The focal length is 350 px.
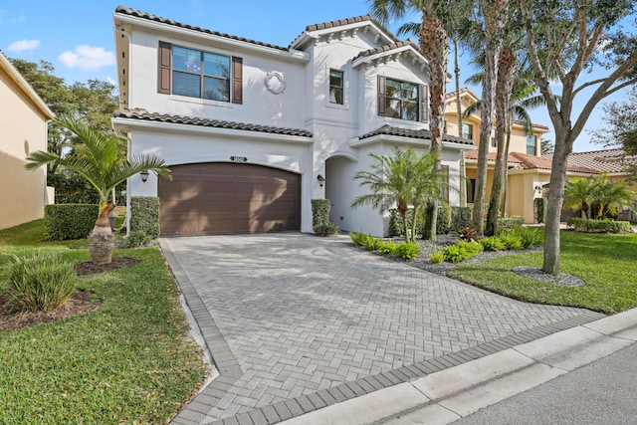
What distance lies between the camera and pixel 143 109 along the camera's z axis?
12.3 metres

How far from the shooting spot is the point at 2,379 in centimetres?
315

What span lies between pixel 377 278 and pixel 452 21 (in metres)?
9.47

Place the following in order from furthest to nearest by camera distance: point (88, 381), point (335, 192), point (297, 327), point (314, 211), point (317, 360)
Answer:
1. point (335, 192)
2. point (314, 211)
3. point (297, 327)
4. point (317, 360)
5. point (88, 381)

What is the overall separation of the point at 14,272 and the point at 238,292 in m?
3.13

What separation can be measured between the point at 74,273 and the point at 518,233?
1220 cm

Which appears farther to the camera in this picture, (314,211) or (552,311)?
(314,211)

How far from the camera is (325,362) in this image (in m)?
3.76

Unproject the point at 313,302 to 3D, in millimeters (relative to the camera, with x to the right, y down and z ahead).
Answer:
(-89, 1462, 5754)

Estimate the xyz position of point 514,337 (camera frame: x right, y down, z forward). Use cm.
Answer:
(252, 162, 455)

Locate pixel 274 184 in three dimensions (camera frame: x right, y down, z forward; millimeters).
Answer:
(-1798, -1131, 14312)

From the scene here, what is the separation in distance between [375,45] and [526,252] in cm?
1129

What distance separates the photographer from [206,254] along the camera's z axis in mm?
9523

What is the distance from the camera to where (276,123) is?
14.8 m

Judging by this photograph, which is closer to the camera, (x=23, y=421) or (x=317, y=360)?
(x=23, y=421)

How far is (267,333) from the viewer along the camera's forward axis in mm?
4457

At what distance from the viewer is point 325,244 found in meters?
11.6

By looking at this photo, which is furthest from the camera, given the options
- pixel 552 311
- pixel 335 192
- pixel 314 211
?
pixel 335 192

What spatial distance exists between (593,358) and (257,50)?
14.1 metres

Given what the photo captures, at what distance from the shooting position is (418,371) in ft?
12.0

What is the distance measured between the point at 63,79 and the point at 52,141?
482 cm

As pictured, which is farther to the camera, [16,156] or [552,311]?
[16,156]

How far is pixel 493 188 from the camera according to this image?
1287cm
